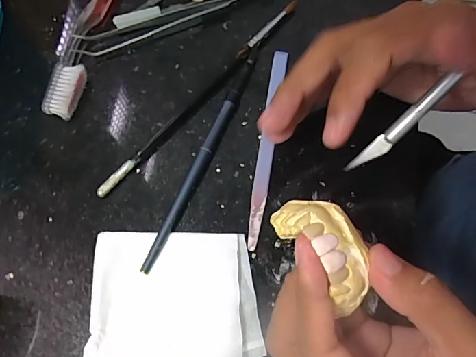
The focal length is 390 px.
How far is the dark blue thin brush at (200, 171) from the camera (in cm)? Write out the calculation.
Edge pixels: (257, 49), (146, 274)
Actual size across the view ≈ 15.9 cm
Size in pixels = √((257 − 146)² + (274 − 49)²) = 251 px
Distance = focal length × actual size / size in pixels = 390 × 15.9 / 251 = 24.7 cm
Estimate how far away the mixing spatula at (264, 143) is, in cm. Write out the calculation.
Edge pixels: (280, 51), (250, 251)
Actual size across the view ≈ 13.0 cm
Size in pixels = √((280 − 250)² + (251 − 51)²) = 202 px
Distance = focal length × actual size / size in pixels = 390 × 13.0 / 202 = 25.1 cm
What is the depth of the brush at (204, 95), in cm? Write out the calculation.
Edge pixels: (99, 196), (296, 3)
Actual size across the view ≈ 18.3 cm
Size in pixels = √((296 − 99)² + (196 − 3)²) = 276 px
Distance = focal length × actual size / size in pixels = 390 × 18.3 / 276 = 25.9 cm
